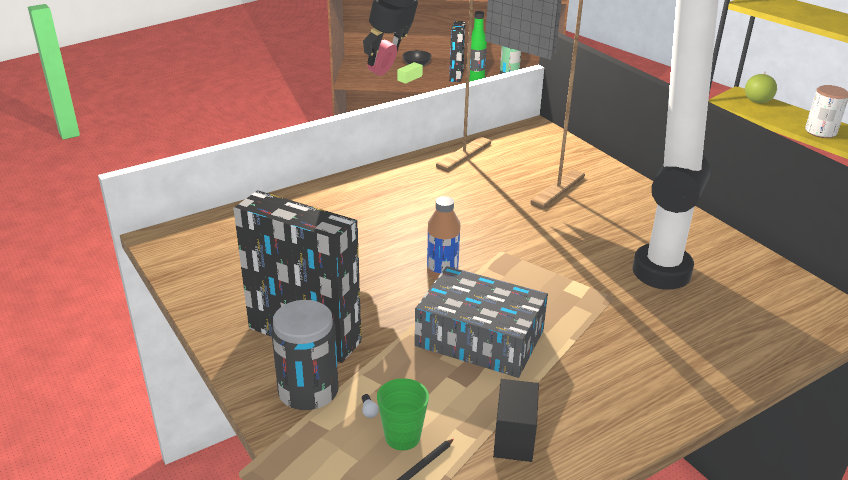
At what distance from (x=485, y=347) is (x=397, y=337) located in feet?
0.498

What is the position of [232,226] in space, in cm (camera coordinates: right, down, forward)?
(-35.4, -2.5, 155.8)

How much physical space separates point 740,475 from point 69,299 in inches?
69.93

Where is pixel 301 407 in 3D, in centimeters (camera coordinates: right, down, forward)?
(-16.9, 23.1, 116.1)

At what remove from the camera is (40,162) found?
299.1 cm

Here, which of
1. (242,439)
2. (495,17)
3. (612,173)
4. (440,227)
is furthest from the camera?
(612,173)

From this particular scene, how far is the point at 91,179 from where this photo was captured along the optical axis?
2.897m

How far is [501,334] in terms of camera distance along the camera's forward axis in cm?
120.2

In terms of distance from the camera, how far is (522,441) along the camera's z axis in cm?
108.1

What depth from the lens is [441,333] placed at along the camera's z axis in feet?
4.099

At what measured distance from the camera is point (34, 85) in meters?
3.544

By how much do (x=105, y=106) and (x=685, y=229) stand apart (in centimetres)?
268.5

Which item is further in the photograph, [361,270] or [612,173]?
[612,173]

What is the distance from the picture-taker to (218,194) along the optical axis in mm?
1603

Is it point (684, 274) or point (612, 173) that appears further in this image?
point (612, 173)

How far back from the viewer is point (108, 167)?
296.9cm

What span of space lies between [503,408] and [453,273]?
0.956 feet
